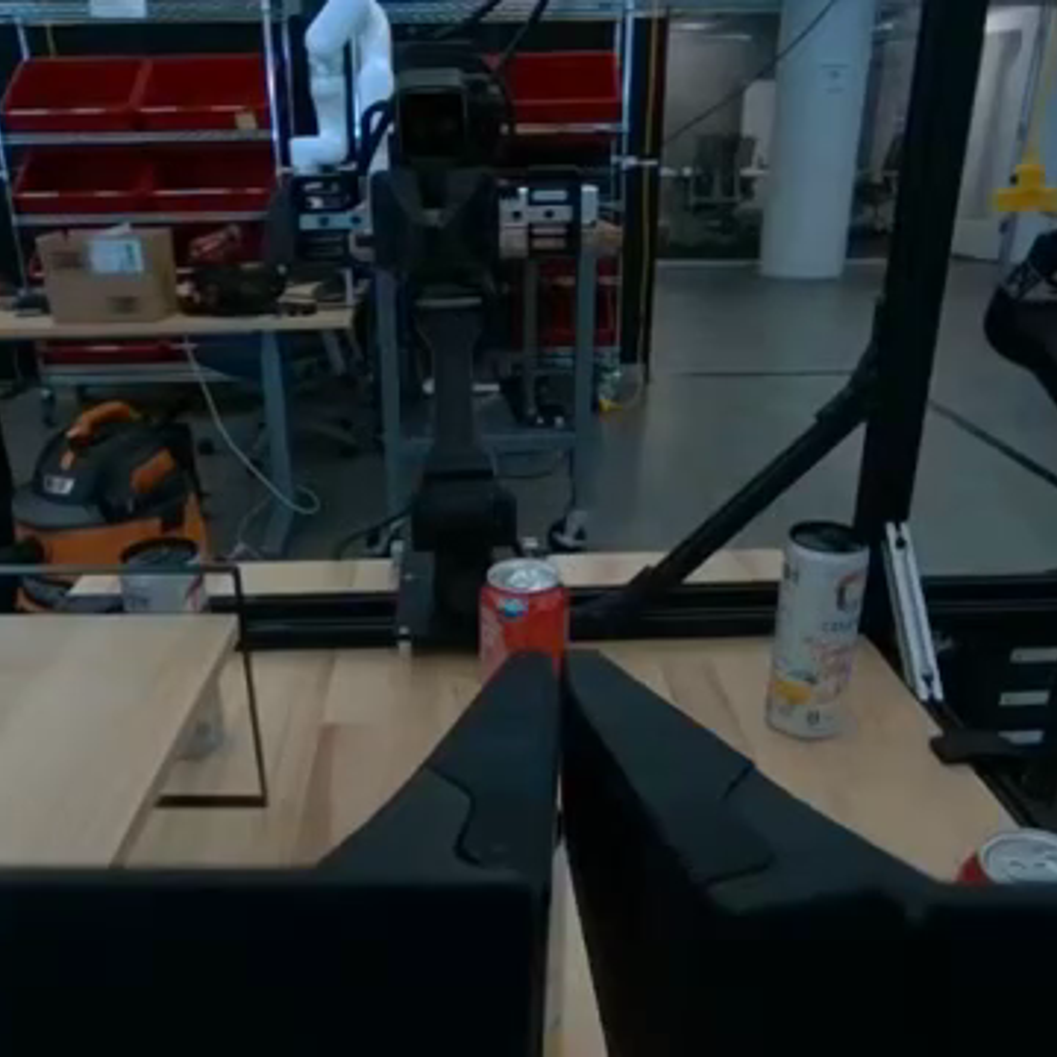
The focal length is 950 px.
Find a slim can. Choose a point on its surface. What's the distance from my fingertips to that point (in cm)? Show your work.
Where the fingertips would meet: at (575, 704), depth ≈ 11.0 cm
Slim can: at (823, 559), depth ≈ 65.5 cm
Ahead = object depth − fingertip depth = 65.5 − 11.0 = 54.5 cm
Right of the fingertips ≈ 22.2 cm
Down from the fingertips ≈ -0.5 cm
Straight-line distance = √(ahead² + right² + down²) = √(54.5² + 22.2² + (-0.5)²) = 58.9 cm
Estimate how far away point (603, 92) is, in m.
3.711
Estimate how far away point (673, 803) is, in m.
0.069
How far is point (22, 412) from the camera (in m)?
3.825
